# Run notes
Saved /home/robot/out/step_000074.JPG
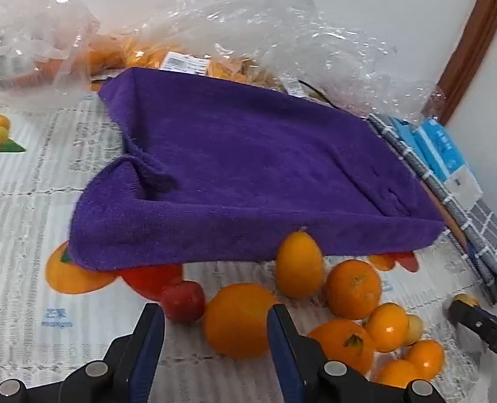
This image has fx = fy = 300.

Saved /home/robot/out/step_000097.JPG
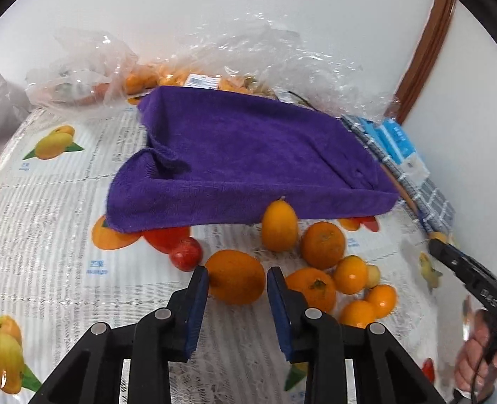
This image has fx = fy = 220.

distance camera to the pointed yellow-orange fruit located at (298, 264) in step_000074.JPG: 17.7 cm.
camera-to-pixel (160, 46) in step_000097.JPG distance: 32.7 cm.
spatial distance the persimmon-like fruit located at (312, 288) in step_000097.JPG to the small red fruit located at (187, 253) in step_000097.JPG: 8.6 cm.
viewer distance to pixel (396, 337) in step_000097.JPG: 14.9 cm.
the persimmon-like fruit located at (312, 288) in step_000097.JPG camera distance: 12.7 cm.
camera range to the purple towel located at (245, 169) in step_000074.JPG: 26.4 cm.
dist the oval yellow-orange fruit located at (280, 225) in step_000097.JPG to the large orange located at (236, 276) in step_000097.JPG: 6.7 cm.
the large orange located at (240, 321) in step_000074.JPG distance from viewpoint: 13.5 cm.
